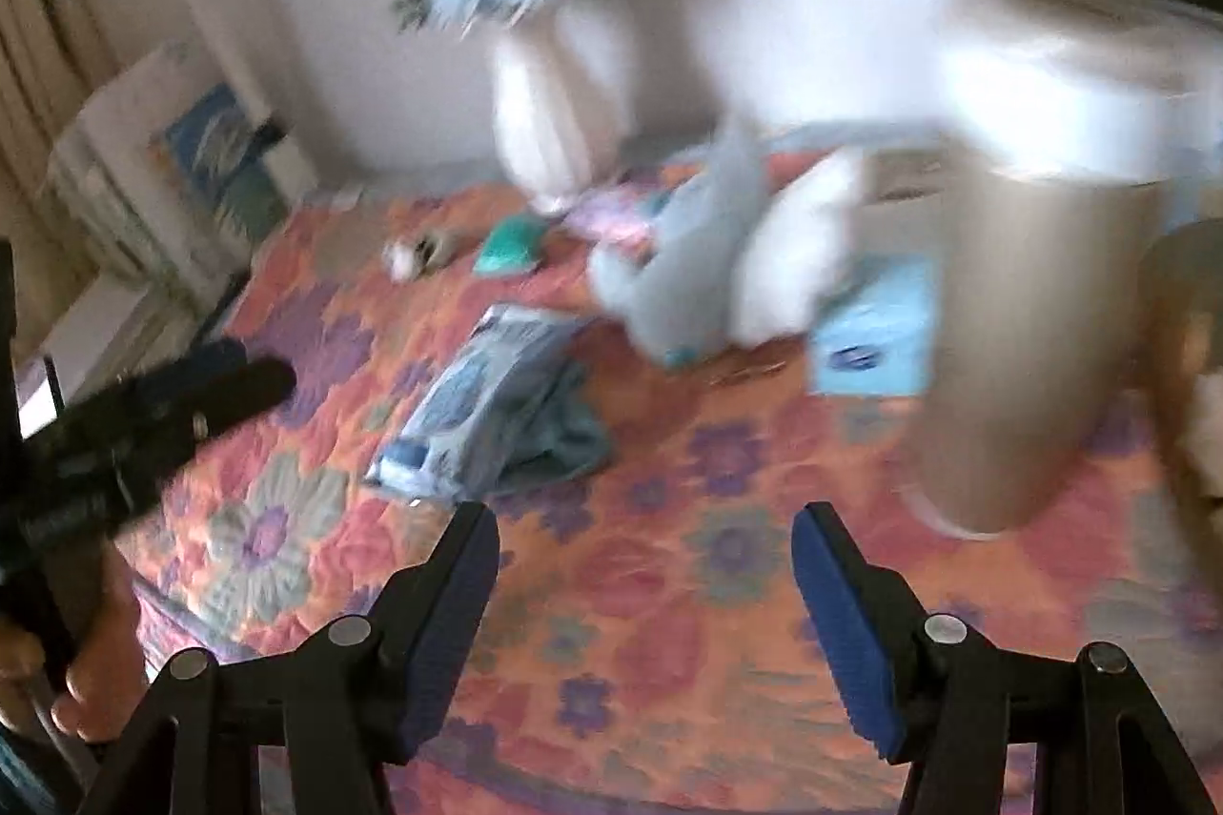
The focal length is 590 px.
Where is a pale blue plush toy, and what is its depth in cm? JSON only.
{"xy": [673, 303], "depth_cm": 26.9}
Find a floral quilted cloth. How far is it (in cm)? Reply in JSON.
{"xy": [646, 746], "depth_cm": 18.8}
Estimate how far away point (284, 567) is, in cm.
28.3
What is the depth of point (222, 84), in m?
0.500
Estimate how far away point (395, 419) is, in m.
0.342
